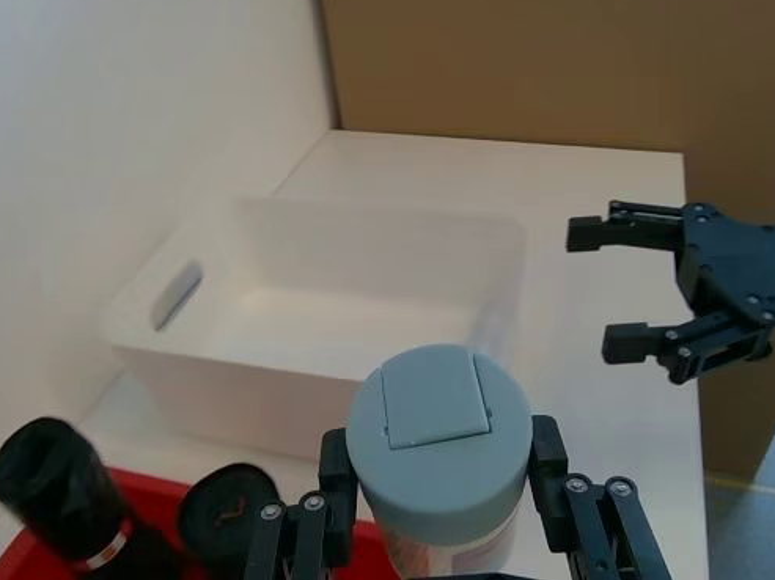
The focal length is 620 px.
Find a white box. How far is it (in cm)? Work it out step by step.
Pixel: (253, 324)
Opposite edges: (301, 455), (322, 203)
Apparent size = sqrt((322 - 301)^2 + (455 - 203)^2) = 253 px
Actual size: about 22.1 cm
Distance = focal length * actual size / apparent size = 620 * 22.1 / 253 = 54.2 cm
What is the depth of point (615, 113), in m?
0.807
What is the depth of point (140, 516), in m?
0.375
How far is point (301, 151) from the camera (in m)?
0.870
